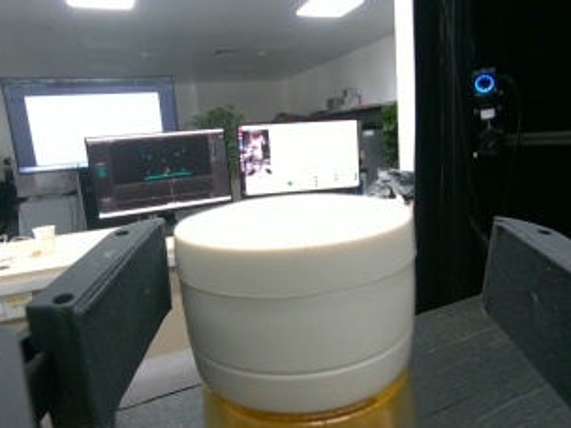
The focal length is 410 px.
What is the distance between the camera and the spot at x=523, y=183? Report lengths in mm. 1145 millimetres
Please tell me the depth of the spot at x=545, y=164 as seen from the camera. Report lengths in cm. 107.8 centimetres
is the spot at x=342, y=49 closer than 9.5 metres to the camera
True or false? True
